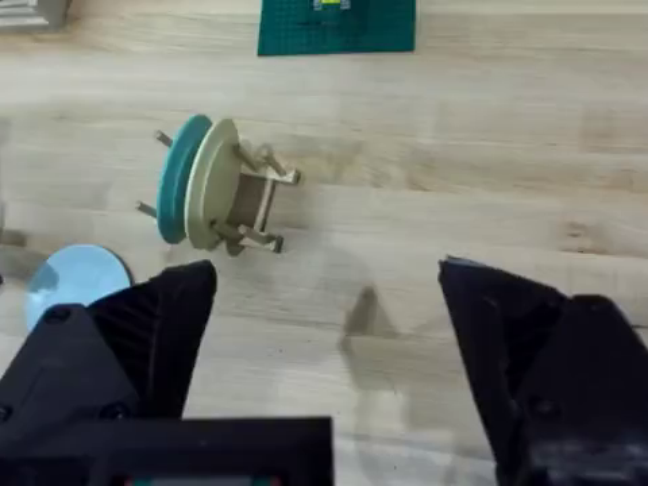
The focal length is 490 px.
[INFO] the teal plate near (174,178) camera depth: 38.1 centimeters
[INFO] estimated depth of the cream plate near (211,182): 39.4 centimeters
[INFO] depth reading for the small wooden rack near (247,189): 48.6 centimeters
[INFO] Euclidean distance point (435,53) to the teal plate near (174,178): 28.1 centimeters
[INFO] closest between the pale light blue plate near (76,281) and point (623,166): point (623,166)
